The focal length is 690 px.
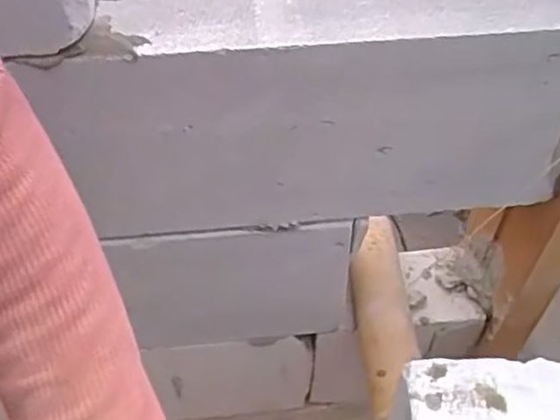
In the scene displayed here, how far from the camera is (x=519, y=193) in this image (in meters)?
0.566

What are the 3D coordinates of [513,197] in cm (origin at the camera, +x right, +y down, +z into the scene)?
(19.4, -1.0, 57.3)

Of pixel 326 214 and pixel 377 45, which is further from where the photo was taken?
pixel 326 214

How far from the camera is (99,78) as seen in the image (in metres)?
0.441

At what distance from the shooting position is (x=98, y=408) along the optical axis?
0.315 m

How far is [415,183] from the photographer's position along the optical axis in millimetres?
557

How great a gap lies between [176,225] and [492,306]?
0.361m

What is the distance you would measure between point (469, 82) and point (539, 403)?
8.66 inches

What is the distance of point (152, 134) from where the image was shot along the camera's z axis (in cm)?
48.6

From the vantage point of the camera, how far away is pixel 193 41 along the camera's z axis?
0.435m

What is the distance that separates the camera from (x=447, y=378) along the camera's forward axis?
0.477 m

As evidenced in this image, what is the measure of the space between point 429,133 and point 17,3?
297 millimetres

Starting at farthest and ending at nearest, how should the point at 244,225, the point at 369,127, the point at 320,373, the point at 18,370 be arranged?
the point at 320,373 → the point at 244,225 → the point at 369,127 → the point at 18,370

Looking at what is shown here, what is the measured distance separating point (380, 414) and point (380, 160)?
0.851 ft

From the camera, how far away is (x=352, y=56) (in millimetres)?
444

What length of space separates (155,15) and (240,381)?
0.486 m

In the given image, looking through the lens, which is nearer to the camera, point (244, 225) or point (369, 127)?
point (369, 127)

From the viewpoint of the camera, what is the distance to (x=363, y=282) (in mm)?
730

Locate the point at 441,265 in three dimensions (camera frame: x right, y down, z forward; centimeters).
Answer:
(18.7, 6.4, 79.8)

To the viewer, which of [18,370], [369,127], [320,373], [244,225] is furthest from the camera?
[320,373]

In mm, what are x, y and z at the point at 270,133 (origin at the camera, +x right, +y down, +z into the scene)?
(-7, -55, 491)

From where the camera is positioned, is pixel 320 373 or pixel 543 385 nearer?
pixel 543 385

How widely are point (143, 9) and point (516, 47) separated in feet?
0.826
